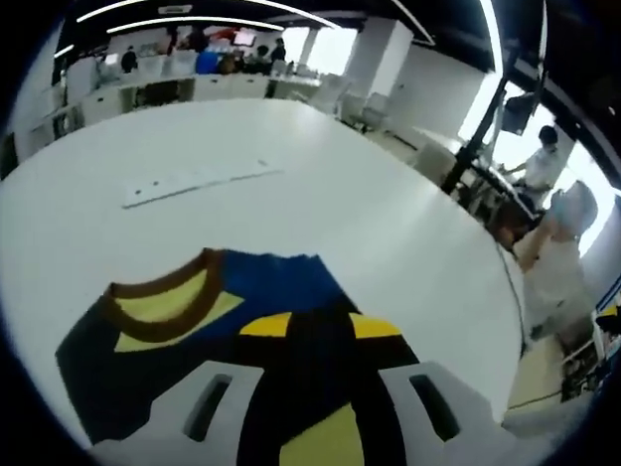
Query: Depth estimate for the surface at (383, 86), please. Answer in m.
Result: 3.265
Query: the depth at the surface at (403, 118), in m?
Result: 3.871
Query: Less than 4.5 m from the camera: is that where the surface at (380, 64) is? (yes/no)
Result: yes
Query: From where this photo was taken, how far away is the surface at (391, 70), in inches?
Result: 118.4
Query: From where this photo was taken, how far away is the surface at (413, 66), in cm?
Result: 309.7
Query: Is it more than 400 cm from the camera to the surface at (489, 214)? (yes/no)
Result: no
